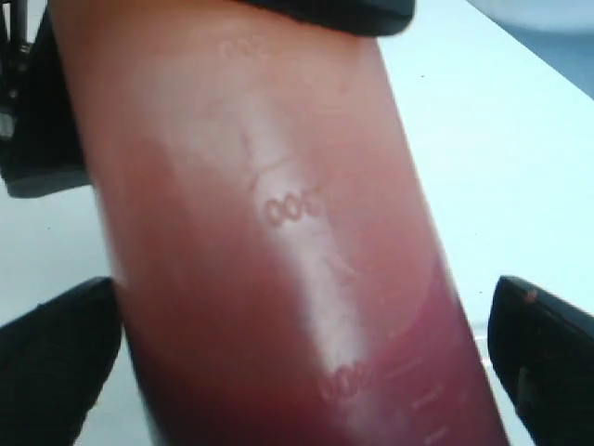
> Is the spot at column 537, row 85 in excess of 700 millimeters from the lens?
No.
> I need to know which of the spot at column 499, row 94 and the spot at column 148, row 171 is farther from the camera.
The spot at column 499, row 94.
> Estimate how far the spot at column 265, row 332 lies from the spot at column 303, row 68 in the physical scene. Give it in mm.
48 millimeters.
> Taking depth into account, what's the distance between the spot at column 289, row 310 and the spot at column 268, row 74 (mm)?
42 millimeters.
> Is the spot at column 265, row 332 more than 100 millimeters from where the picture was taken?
No.
